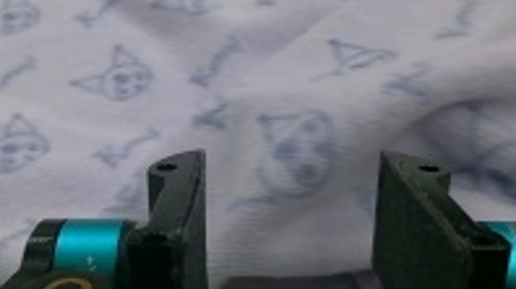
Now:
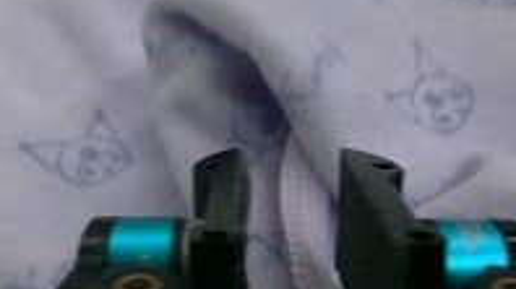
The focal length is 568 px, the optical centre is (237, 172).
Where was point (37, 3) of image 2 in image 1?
out of view
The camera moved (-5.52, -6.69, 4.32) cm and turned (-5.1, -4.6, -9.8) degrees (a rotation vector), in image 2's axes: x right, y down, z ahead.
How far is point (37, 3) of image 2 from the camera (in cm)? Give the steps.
Match in image 1: out of view, so can't triangulate
Depth by eye ≈ 19.9 cm
